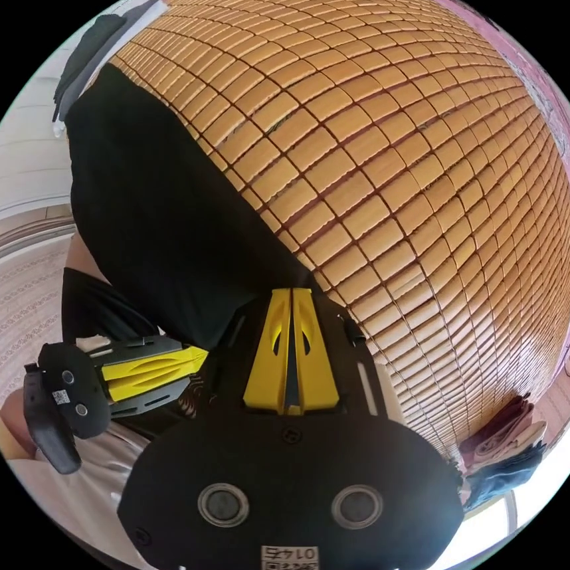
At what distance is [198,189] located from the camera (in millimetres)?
122

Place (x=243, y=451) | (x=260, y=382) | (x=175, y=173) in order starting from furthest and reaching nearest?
(x=175, y=173), (x=260, y=382), (x=243, y=451)

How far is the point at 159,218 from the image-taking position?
12.9cm

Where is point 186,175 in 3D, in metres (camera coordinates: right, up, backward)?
(-0.076, 0.083, -0.118)

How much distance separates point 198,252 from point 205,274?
18 mm

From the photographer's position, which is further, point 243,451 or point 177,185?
point 177,185

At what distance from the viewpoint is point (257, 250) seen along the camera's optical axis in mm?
138

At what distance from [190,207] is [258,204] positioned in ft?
0.173

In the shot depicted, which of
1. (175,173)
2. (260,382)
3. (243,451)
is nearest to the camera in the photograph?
(243,451)

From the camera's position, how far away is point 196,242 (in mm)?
136

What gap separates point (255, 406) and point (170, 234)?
0.459ft

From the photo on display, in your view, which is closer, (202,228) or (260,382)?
(260,382)

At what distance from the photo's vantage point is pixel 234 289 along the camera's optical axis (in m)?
0.149

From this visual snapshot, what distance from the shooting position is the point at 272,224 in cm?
13.4

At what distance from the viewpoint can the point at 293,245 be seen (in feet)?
0.458

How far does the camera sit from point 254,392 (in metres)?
0.061

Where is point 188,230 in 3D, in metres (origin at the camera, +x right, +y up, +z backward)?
(-0.076, 0.043, -0.132)

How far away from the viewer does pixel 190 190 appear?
0.400 feet

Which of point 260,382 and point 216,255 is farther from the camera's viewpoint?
point 216,255

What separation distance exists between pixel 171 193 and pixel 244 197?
61mm

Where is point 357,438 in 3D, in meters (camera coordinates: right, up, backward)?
(0.020, -0.044, -0.040)

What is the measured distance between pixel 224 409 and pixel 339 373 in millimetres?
44

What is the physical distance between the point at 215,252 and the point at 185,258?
0.028 metres
